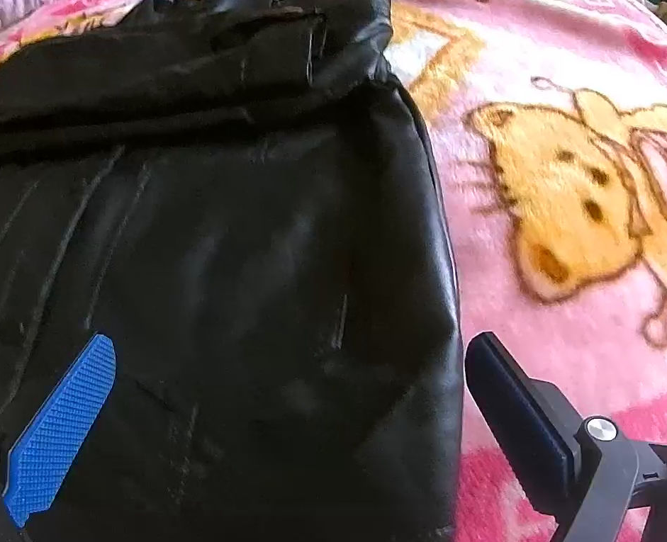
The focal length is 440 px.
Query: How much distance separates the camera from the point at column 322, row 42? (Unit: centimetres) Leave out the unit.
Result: 28.6
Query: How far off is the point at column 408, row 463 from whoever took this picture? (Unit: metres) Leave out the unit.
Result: 0.142
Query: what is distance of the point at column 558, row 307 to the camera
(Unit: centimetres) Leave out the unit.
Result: 18.8
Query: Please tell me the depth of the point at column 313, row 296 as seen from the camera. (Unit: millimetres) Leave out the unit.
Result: 192
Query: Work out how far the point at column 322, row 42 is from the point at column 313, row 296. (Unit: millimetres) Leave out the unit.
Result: 199
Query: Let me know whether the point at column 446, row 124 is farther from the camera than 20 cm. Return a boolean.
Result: True
